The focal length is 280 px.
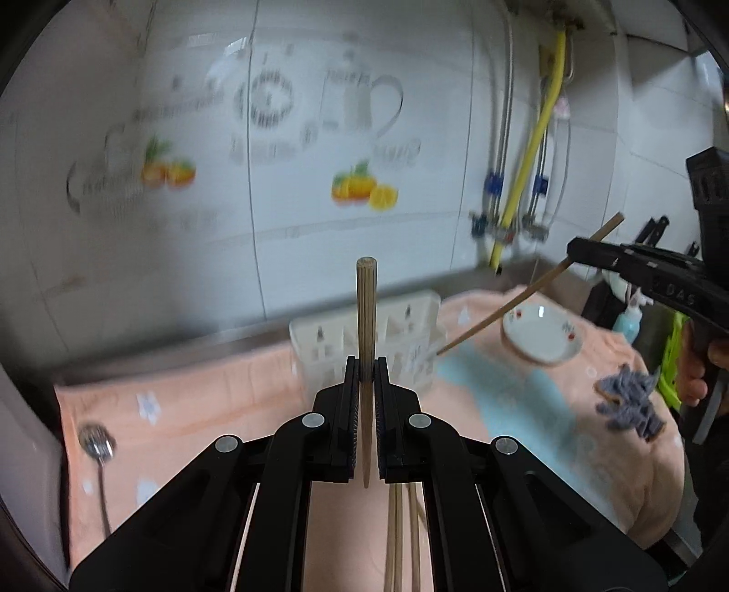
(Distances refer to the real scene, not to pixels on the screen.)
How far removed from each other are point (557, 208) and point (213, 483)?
0.740m

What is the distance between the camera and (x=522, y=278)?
23.98 inches

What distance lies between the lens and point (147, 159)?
0.200 m

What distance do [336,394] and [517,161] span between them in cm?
54.8

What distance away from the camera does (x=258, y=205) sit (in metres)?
0.291

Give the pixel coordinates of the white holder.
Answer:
(401, 328)

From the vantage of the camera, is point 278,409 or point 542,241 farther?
point 542,241

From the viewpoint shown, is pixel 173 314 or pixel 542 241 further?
pixel 542 241

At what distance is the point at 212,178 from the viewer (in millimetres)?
250

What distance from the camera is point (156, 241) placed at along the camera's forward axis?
24.6 cm

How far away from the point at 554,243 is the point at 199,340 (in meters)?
0.753

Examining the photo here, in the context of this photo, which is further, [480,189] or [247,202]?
[480,189]

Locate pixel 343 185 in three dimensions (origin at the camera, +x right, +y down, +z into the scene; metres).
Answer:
(-0.029, -0.135, 0.329)

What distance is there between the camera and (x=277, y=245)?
326 millimetres

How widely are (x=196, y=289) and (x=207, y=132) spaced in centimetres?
18.4

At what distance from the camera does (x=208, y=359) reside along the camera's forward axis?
314 mm

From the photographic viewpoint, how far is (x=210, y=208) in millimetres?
264

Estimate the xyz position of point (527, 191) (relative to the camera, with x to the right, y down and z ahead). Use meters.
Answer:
(0.321, -0.206, 0.469)
